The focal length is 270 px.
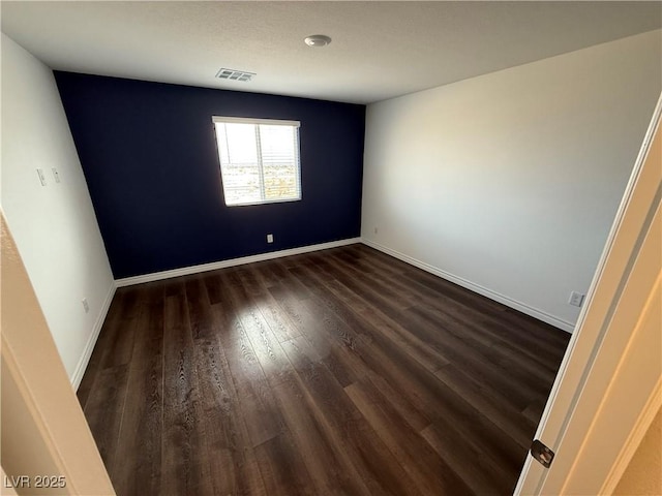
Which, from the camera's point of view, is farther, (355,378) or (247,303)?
(247,303)

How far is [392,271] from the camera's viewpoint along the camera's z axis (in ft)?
12.3

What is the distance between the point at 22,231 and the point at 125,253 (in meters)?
1.79

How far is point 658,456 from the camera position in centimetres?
48

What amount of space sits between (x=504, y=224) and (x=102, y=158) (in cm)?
427

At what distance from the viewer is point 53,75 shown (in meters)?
2.51

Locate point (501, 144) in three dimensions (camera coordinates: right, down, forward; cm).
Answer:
(169, -103, 269)

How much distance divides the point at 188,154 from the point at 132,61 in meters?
1.07

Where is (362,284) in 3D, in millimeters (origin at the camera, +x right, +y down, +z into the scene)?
(388, 452, 3342)

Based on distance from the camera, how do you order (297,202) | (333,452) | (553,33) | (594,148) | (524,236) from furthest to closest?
1. (297,202)
2. (524,236)
3. (594,148)
4. (553,33)
5. (333,452)

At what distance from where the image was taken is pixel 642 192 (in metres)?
0.42

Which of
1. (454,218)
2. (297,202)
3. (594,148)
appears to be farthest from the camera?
(297,202)

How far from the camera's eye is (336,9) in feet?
4.97

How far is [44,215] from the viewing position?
1859 millimetres

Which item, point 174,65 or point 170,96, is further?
point 170,96

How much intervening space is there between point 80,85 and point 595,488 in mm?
4179

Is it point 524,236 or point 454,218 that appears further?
point 454,218

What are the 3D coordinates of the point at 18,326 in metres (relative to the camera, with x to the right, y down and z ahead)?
(-0.47, 0.12, 0.40)

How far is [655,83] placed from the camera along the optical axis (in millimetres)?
1794

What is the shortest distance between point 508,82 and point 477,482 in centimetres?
310

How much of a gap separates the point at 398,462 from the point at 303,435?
0.52 meters

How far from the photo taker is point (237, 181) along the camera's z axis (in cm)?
368

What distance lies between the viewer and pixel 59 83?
257cm
